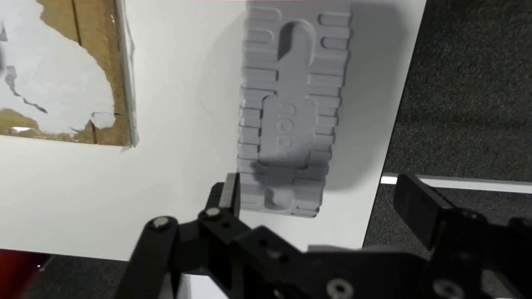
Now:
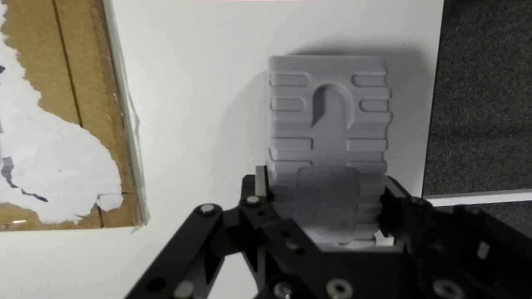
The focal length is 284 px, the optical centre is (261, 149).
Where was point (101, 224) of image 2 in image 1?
[94, 140]
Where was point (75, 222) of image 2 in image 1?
[71, 135]
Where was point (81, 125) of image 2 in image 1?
[80, 43]
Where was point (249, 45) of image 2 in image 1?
out of view
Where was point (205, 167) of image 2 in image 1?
[191, 100]
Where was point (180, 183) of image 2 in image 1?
[168, 111]
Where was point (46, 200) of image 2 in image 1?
[46, 111]
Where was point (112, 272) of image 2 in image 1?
[101, 185]
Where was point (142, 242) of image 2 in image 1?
[130, 162]
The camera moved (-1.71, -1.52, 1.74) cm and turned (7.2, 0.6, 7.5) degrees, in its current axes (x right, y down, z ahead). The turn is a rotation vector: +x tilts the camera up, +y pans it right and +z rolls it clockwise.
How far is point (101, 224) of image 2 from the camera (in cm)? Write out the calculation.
In image 1: (94, 140)
Lens distortion: small
Corrected for the turn = (94, 140) rotated by (-7.2, -0.6, -7.5) degrees = (91, 198)
Shift in y = 198 − 224 = -26 px
Pixels from centre = 198 − 149 = 49 px
Depth = (focal length × move down − pixels from centre × move ahead) / shift = (284 × (-1.52) − 49 × 1.74) / (-26) = (-431.68 − 85.26) / (-26) = -516.94 / (-26) = 19.9 cm
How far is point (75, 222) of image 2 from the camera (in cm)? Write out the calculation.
In image 1: (71, 135)
Lens distortion: small
Corrected for the turn = (71, 135) rotated by (-7.2, -0.6, -7.5) degrees = (67, 196)
Shift in y = 196 − 222 = -26 px
Pixels from centre = 196 − 149 = 47 px
Depth = (focal length × move down − pixels from centre × move ahead) / shift = (284 × (-1.52) − 47 × 1.74) / (-26) = (-431.68 − 81.78) / (-26) = -513.46 / (-26) = 19.7 cm
